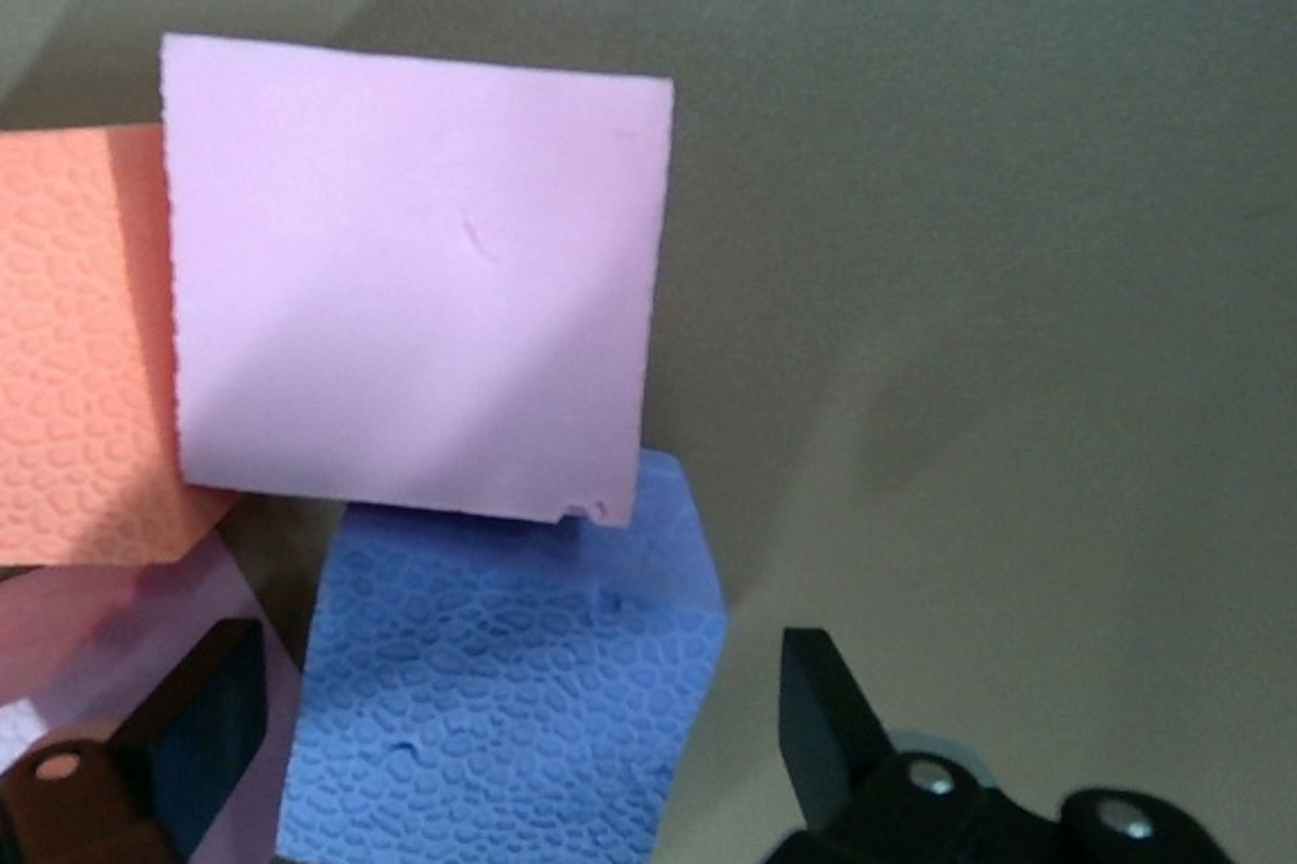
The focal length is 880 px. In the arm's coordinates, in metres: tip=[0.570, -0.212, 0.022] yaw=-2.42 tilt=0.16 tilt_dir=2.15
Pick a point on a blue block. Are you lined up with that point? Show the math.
Blue block: at (511, 685)
Where the gripper would land: (523, 672)
Error right in the image ~ 0.002 m
Error up in the image ~ 0.020 m
Image right, in the arm's axes = (cos(yaw), sin(yaw)) = (cos(-2.42), sin(-2.42)) = (-0.751, -0.661)
Image up, in the arm's axes = (-sin(yaw), cos(yaw)) = (0.661, -0.751)
Move = error right * image right + error up * image up = 0.002 * (-0.751, -0.661) + 0.020 * (0.661, -0.751) = (0.012, -0.016) m
Goal = tip + move = (0.570, -0.212) + (0.012, -0.016) = (0.582, -0.228) m
Distance to move = sqrt(0.012**2 + (-0.016)**2) = 0.02000 m
Lined up (within 0.02 m)? 0.02000 >= 0.02, so no
